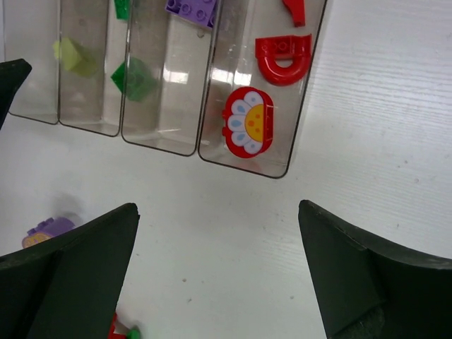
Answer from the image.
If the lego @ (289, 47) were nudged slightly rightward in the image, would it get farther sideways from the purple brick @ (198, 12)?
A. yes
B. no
A
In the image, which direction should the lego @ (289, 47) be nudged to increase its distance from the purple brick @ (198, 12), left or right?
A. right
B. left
A
